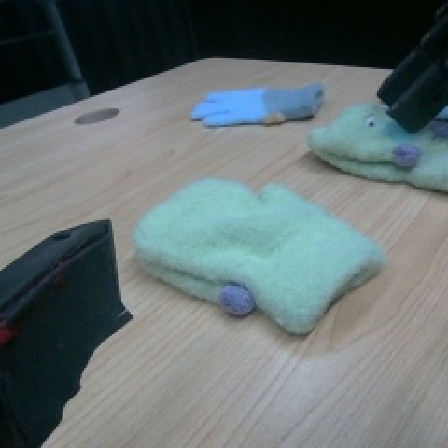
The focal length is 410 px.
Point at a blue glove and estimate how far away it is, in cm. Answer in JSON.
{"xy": [251, 107], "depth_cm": 38.6}
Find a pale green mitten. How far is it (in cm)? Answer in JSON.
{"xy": [439, 163], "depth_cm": 24.2}
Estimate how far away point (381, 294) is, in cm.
18.1
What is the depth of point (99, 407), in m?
0.15
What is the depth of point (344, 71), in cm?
48.7
